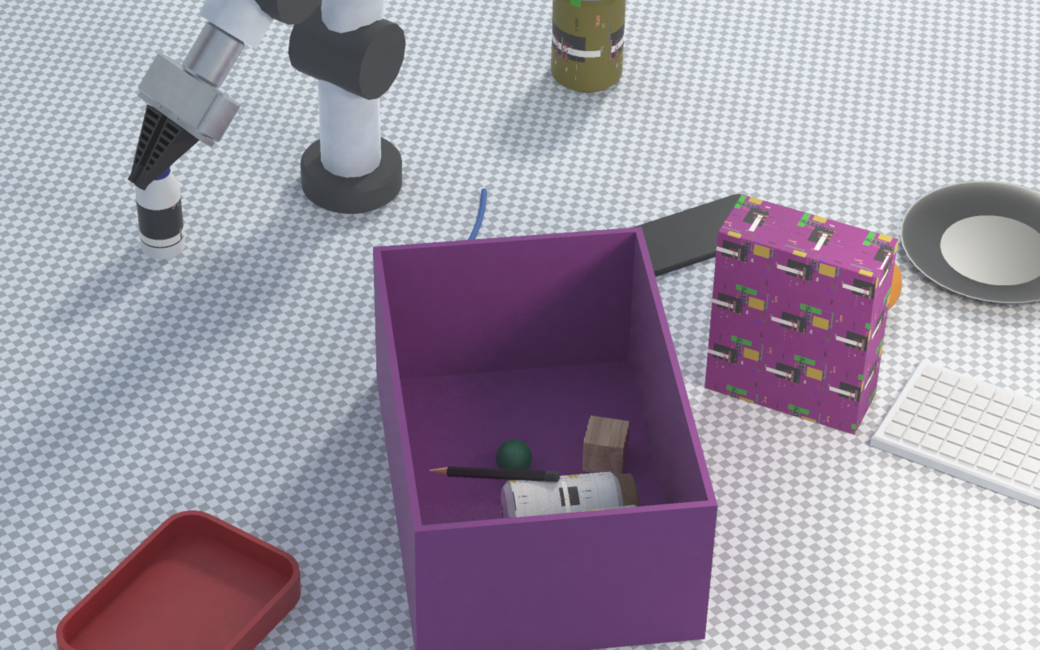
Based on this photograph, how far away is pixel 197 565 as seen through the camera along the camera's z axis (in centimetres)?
234.7

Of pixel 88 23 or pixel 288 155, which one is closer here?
pixel 288 155

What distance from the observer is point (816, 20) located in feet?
9.95

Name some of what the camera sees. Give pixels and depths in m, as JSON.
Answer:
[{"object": "bottle", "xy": [161, 217], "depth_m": 2.644}, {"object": "pencil", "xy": [499, 474], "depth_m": 2.342}]

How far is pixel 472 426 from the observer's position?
2.49 metres

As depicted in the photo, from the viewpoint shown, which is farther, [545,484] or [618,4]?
[618,4]

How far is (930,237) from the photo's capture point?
2714mm

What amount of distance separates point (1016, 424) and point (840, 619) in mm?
309

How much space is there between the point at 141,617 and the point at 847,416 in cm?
70.7

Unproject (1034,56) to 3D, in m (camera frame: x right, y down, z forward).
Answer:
(0.601, -0.313, 2.983)

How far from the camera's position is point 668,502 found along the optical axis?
94.22 inches

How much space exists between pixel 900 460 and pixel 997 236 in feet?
1.20

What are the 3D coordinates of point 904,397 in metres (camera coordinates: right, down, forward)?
(0.379, 0.072, 2.517)

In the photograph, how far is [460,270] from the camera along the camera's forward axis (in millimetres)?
2460

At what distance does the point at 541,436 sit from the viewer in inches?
97.76

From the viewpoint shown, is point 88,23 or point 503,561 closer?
point 503,561

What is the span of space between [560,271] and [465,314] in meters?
0.10

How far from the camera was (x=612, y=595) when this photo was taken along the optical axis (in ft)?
7.34
